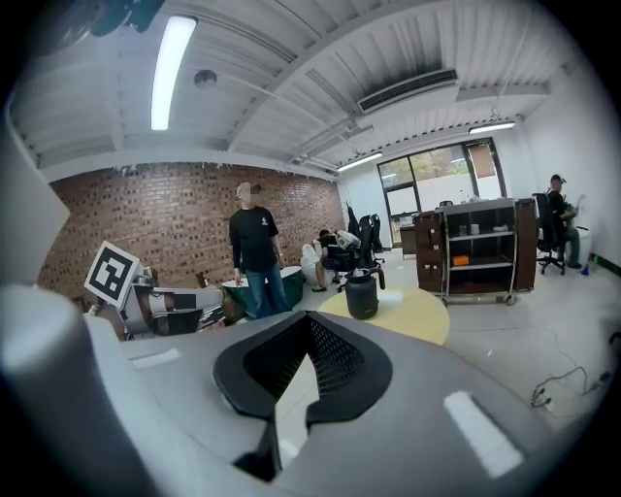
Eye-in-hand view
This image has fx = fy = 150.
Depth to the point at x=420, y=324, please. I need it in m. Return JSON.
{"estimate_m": 0.43}
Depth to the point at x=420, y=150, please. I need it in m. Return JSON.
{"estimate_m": 3.10}
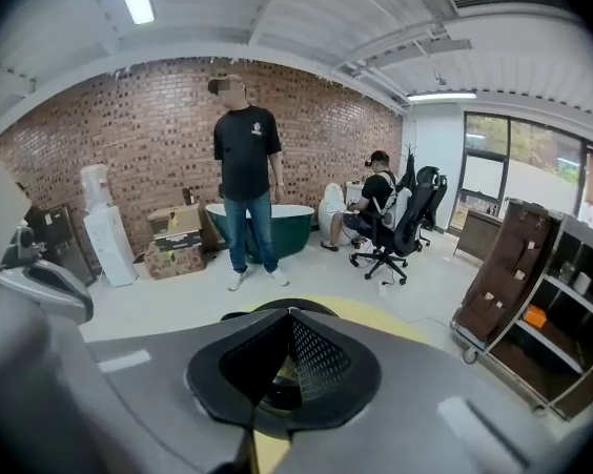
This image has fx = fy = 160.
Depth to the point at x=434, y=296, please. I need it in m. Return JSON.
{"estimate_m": 1.23}
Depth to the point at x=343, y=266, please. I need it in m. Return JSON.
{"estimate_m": 1.76}
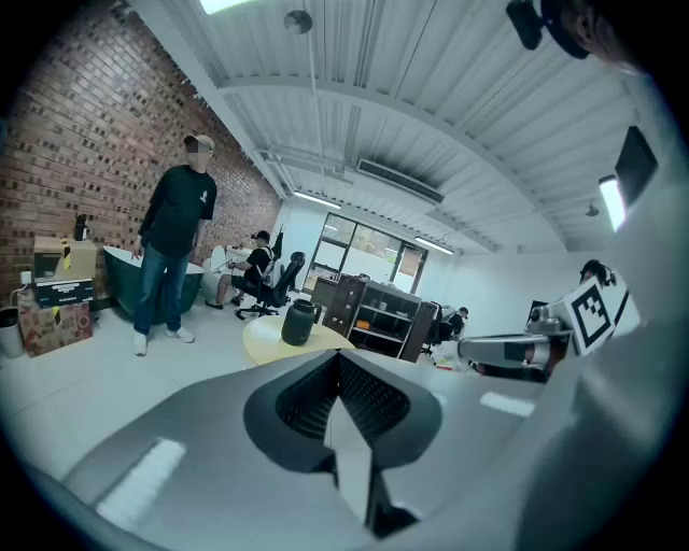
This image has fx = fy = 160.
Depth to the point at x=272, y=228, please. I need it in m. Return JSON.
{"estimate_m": 4.58}
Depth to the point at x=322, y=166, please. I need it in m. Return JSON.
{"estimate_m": 2.41}
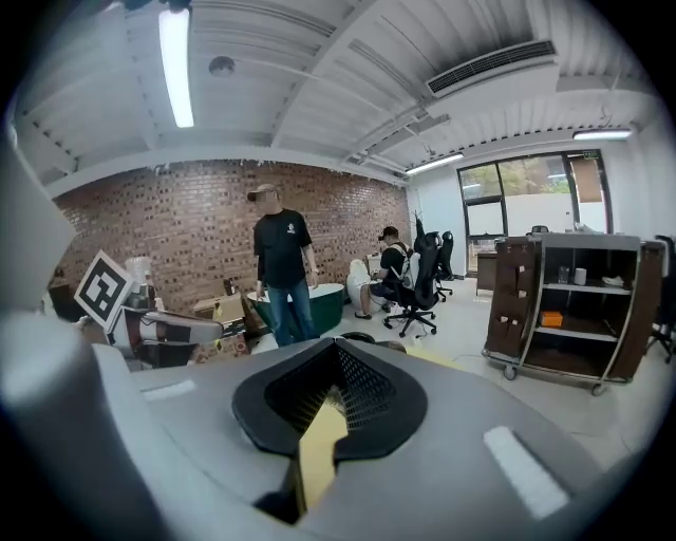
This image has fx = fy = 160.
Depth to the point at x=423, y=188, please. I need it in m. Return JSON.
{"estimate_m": 3.72}
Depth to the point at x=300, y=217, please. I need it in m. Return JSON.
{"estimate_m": 1.37}
